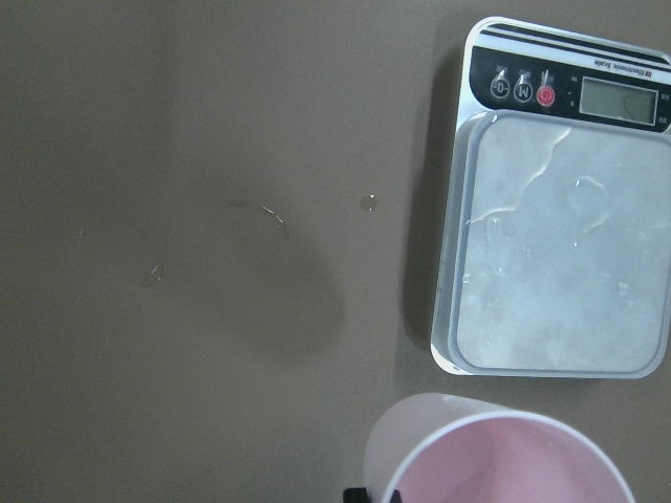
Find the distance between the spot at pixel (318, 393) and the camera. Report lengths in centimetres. around 28.9cm
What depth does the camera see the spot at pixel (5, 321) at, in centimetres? around 25.0cm
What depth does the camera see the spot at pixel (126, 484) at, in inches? around 10.6in
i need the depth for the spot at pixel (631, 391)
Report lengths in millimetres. around 336mm
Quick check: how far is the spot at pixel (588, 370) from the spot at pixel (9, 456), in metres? around 0.323m
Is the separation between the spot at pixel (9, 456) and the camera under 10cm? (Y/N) N
